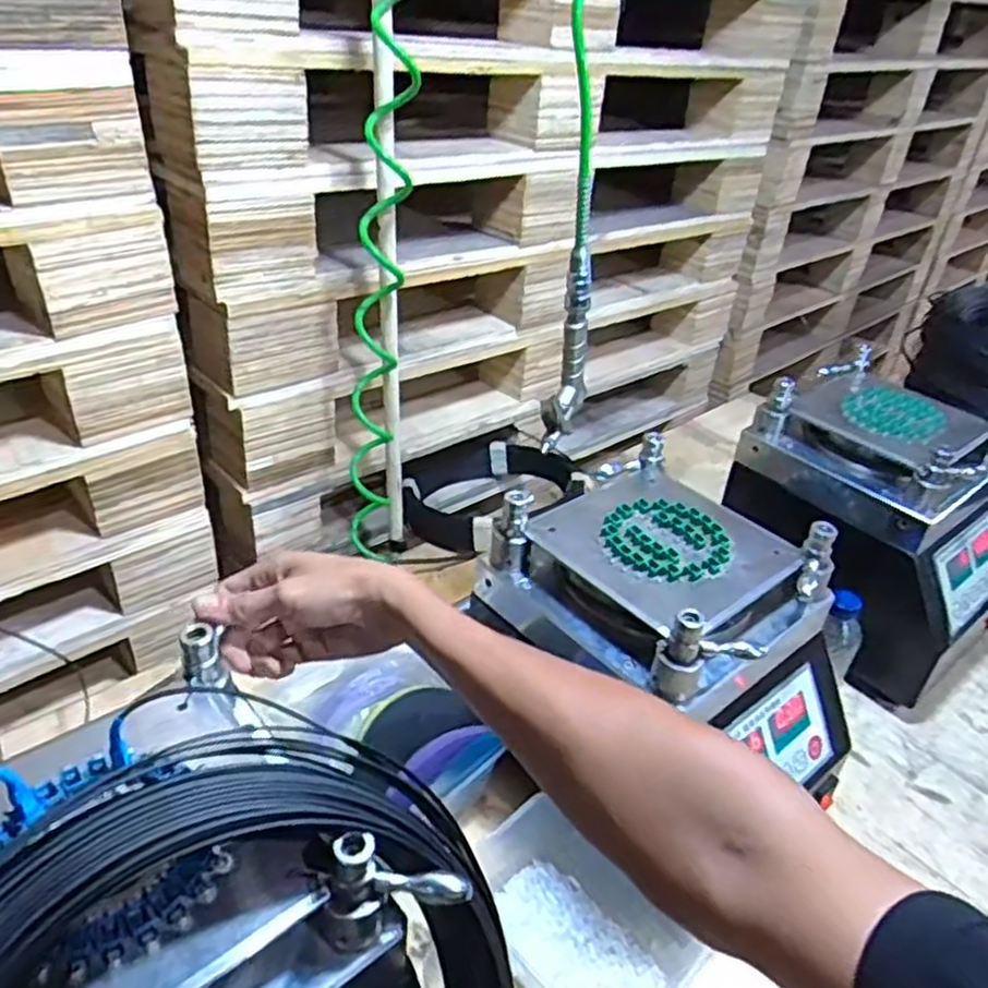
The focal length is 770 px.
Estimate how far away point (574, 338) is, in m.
0.680
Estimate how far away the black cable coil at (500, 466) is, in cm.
112.8
